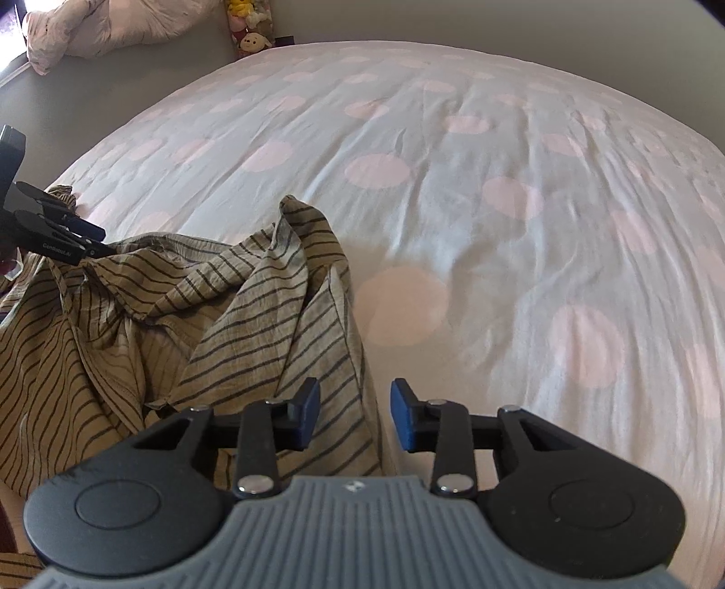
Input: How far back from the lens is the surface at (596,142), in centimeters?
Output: 39.0 cm.
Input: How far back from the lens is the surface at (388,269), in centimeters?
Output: 27.1 cm.
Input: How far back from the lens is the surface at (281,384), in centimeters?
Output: 19.2 cm.
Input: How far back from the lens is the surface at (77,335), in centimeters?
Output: 19.5 cm.
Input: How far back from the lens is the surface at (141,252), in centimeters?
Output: 25.8 cm.
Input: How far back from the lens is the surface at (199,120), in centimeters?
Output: 53.6 cm.
